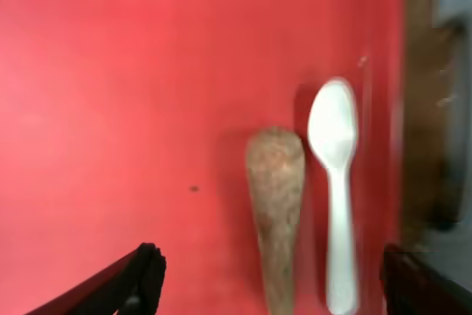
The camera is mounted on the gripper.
**Question:** what sideways move puts the gripper in line with the spoon @ <337, 175>, in centimetres? Round it.
**Answer:** Right 4 centimetres.

**Question:** What's the approach-axis offset to the stick @ <276, 202> from the fingertips, in centimetres? Round it.
**Answer:** ~6 centimetres.

**Question:** Going 7 centimetres along the direction the fingers point: short of the spoon @ <337, 175> still? Yes or no?
**Answer:** Yes.

